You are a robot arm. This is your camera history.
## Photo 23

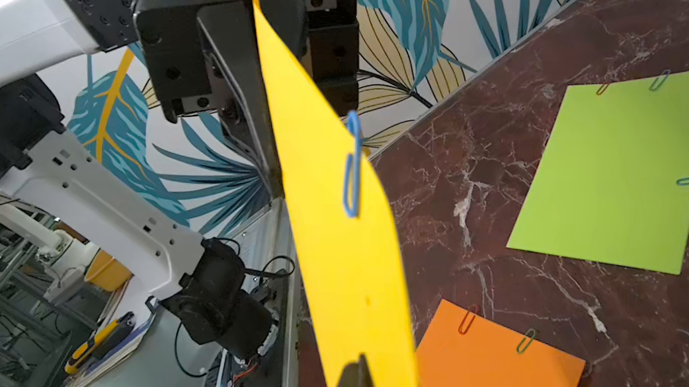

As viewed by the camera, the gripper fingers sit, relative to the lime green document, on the left.
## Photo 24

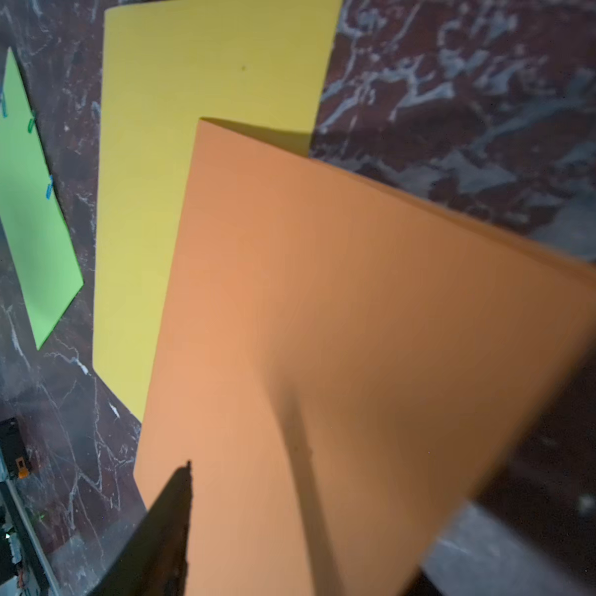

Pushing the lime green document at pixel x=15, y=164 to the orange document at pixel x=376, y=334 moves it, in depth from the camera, closer
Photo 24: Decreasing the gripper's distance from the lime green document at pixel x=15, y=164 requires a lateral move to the left.
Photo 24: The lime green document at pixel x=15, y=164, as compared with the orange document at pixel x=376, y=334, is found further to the left in the image.
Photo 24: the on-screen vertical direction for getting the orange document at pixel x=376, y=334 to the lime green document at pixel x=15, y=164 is up
